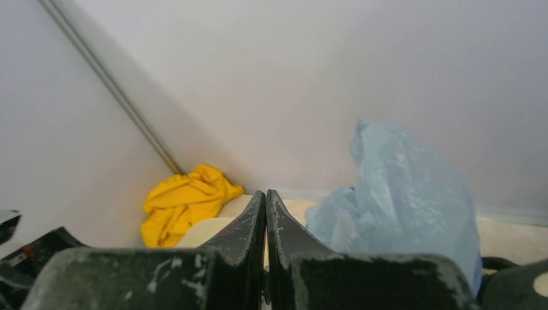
Distance of the spot at pixel (309, 19) from the lens? (Unit: metres) Roughly is fine. Reply in plain English.
Answer: I'd estimate 0.54 metres.
How far away from the viewer does the spot at pixel (512, 44) sit? (Unit: metres) Roughly is fine. Reply in plain English.
Answer: Close to 0.44 metres.
Tell me which of the spot at pixel (216, 146) and the spot at pixel (128, 53) is more distant from the lens. Reply in plain English.
Answer: The spot at pixel (216, 146) is more distant.
